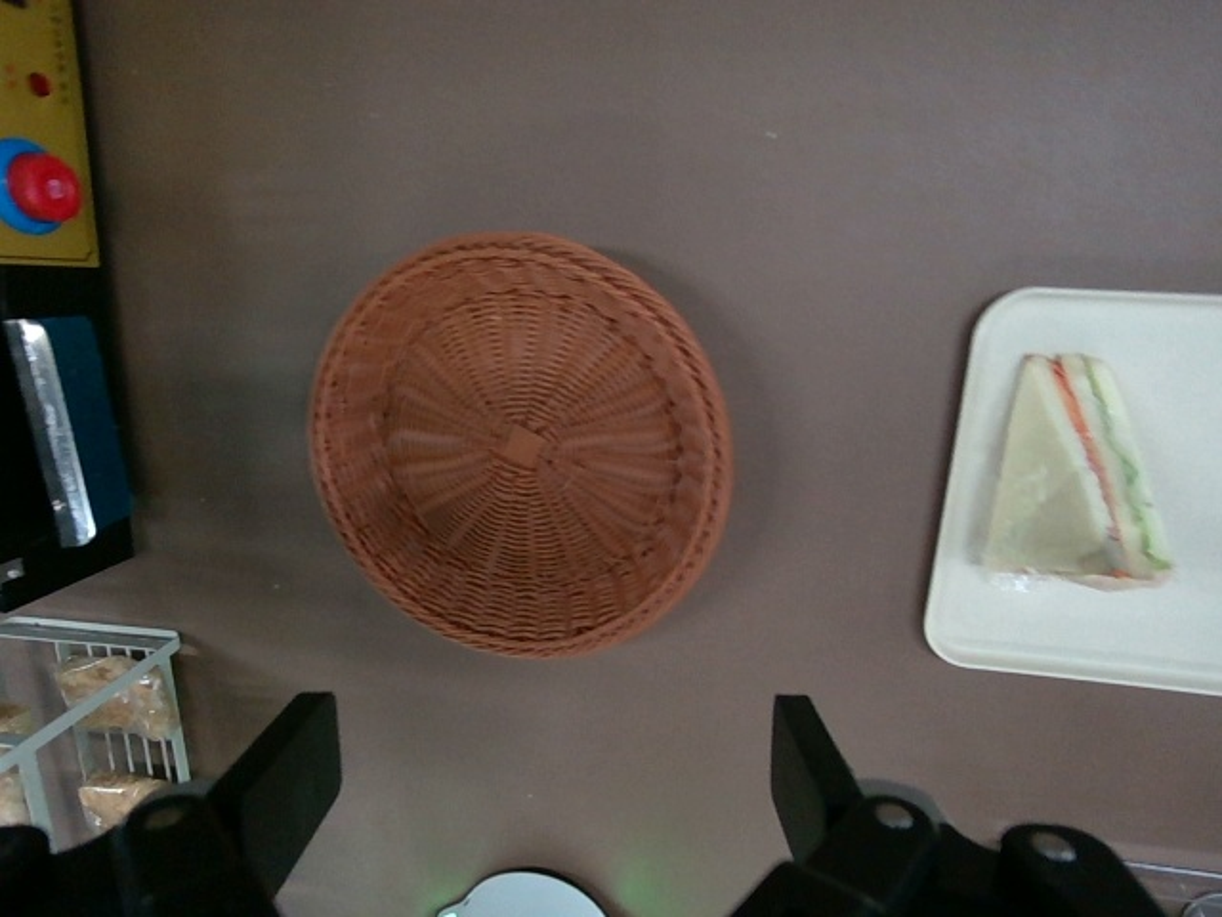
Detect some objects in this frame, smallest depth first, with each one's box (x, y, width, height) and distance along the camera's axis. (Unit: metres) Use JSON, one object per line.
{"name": "white tray", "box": [924, 288, 298, 407], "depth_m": 0.459}
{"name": "red emergency stop button", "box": [8, 153, 74, 71], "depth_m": 0.471}
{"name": "wrapped sandwich", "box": [983, 353, 189, 235], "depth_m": 0.488}
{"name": "brown wicker basket", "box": [311, 233, 420, 424], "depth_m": 0.533}
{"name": "packaged bread", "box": [57, 655, 122, 84], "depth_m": 0.628}
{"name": "packaged bread", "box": [78, 772, 92, 59], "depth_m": 0.661}
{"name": "white wire basket", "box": [0, 615, 191, 233], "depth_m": 0.688}

